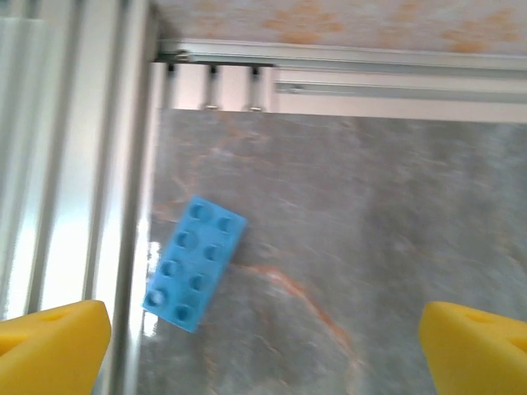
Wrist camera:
In the wrist view, the vertical jog that puts the tool tip in line with the ribbed aluminium rail at (75, 164) is 6 mm up.
From where the picture was taken, the ribbed aluminium rail at (75, 164) is about 192 mm away.
The lateral move that lines the hand up with the ribbed aluminium rail at (75, 164) is 113 mm left.
